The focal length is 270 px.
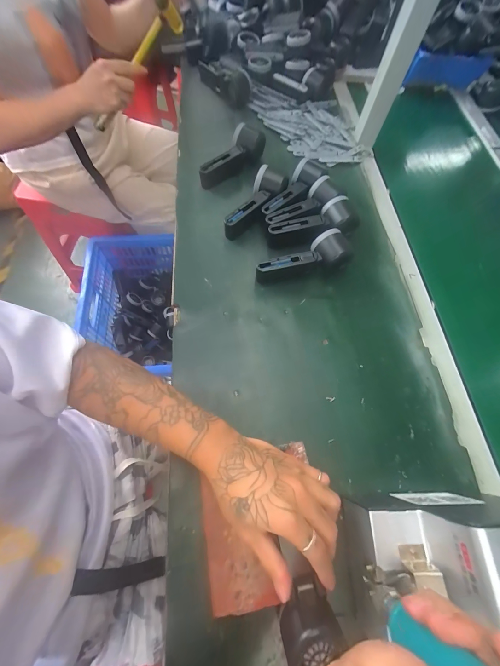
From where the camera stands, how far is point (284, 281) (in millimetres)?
448

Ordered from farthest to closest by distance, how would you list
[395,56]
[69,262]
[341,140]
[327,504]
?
[69,262]
[341,140]
[395,56]
[327,504]

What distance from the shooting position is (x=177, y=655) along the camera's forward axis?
28.6cm

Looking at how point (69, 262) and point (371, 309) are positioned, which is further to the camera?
point (69, 262)

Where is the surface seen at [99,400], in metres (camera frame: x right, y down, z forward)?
(-0.170, 0.076, 0.302)

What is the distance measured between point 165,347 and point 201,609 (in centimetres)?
76.2

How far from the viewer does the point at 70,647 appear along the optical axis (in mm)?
335

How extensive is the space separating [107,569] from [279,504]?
0.326m

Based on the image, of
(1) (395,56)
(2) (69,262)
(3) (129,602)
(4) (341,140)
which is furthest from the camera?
(2) (69,262)

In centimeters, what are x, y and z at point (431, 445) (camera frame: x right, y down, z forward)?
(25.4, 15.8, 37.4)

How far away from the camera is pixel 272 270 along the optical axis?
436mm

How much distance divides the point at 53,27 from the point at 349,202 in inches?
25.68

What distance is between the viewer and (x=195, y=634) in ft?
0.953

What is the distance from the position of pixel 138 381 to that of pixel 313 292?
1.001 feet

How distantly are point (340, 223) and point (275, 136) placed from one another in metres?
0.355

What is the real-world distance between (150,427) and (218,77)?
914 millimetres

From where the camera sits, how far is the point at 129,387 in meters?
0.306

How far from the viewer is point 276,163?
0.619m

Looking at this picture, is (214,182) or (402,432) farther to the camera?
(214,182)

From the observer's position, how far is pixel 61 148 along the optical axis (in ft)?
2.230

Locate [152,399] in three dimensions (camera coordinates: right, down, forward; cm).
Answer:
(-11.2, 7.6, 30.4)

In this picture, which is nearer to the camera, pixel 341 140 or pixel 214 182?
pixel 214 182

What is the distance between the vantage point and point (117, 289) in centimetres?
99.7
